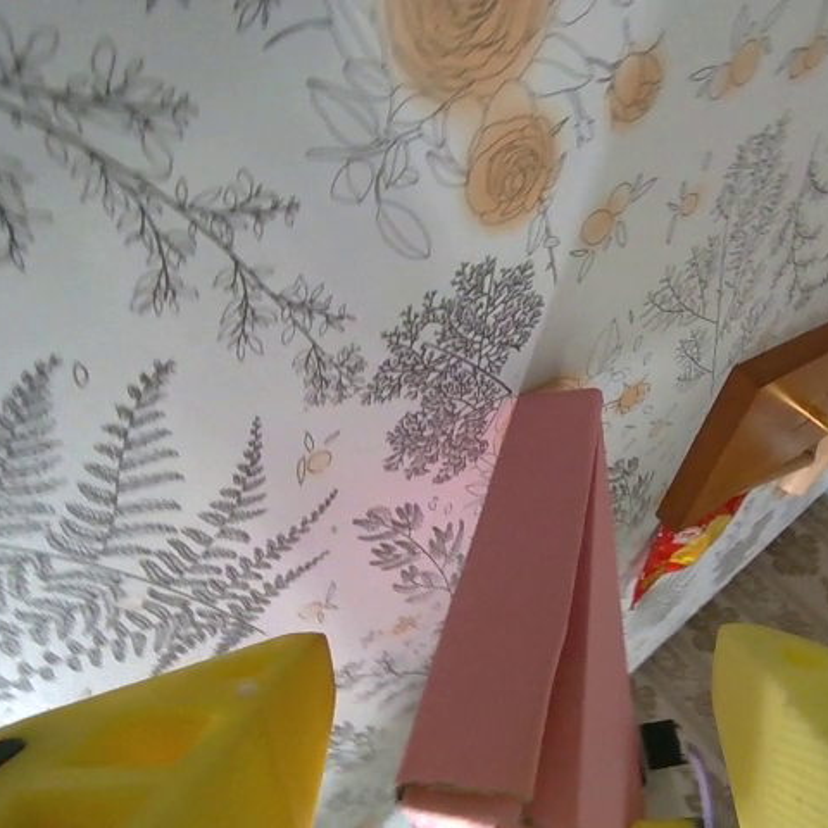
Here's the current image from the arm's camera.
Q1. Image question: is the red-yellow foil packet up or down from the flower-printed table cover seen at (x=276, y=242)?
A1. down

Q2. Up or down in the image: which way must the pink box seen at (x=526, y=737) move to reach the flower-printed table cover seen at (x=276, y=242)?
A2. up

Q3. to line up with the red-yellow foil packet, should the gripper go left or right?
A3. right

Q4. How does the flower-printed table cover seen at (x=276, y=242) compare with the red-yellow foil packet in distance from the camera? Answer closer or farther.
A4. closer

Q5. The pink box seen at (x=526, y=737) is fixed in place; which horizontal direction should the flower-printed table cover seen at (x=276, y=242) be shifted to reach it?
A5. right

